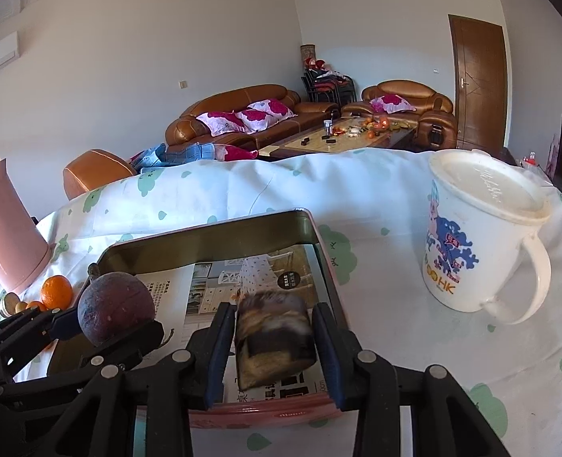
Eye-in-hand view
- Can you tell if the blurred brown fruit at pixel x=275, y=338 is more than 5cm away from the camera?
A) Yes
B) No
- A
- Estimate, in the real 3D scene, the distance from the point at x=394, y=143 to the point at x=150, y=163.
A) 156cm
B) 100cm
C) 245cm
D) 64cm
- A
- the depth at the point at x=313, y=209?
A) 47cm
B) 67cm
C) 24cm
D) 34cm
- C
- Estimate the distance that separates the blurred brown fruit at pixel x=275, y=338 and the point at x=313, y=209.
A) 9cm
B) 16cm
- B
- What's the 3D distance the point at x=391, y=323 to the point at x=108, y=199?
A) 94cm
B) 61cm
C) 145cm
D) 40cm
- D
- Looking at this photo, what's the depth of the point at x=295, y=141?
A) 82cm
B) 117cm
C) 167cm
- C
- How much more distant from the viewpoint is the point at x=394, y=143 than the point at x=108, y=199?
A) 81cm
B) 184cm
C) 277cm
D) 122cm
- D
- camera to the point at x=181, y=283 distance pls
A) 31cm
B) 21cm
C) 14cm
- B
